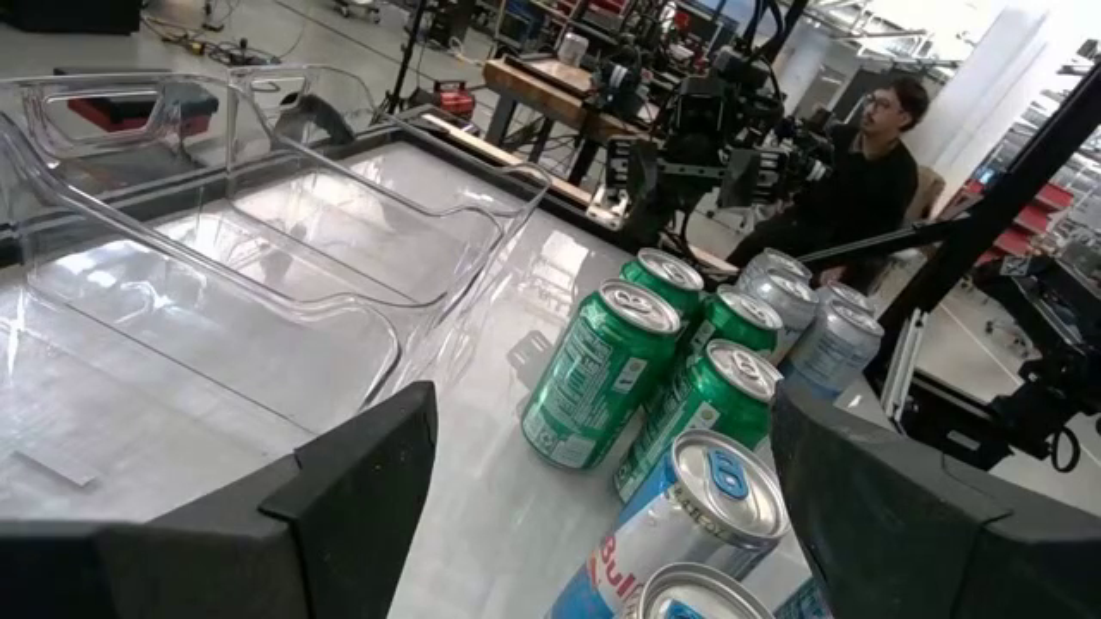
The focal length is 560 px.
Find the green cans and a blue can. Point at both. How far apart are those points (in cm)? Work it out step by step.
Green cans: pixel (645, 363), depth ≈ 32.6 cm
Blue can: pixel (706, 506), depth ≈ 20.4 cm
Difference in the image plane ≈ 4.2 cm
Depth difference = 32.6 − 20.4 = 12.2 cm
Total distance = √(difference in the image plane² + depth difference²) = √(4.2² + 12.2²) = 12.9 cm
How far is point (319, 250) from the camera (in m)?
0.472
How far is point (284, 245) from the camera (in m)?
0.456
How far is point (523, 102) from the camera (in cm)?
173.1
